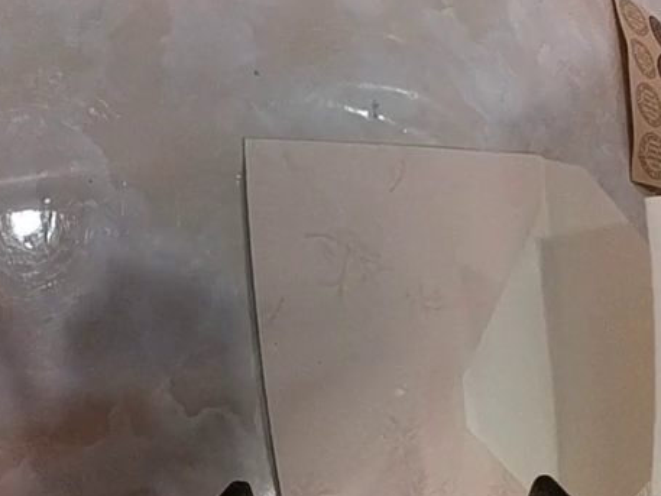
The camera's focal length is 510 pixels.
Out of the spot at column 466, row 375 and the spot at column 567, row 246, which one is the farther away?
The spot at column 567, row 246.

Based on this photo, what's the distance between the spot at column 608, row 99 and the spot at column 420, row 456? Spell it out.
Eighteen centimetres.

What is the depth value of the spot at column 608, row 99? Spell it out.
Twenty-one centimetres.

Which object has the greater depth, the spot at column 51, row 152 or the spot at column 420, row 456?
The spot at column 420, row 456.

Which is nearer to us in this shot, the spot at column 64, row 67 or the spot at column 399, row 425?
The spot at column 64, row 67.

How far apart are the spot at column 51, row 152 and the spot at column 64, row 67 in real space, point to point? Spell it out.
Two centimetres.

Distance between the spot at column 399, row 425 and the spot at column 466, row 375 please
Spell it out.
Three centimetres.

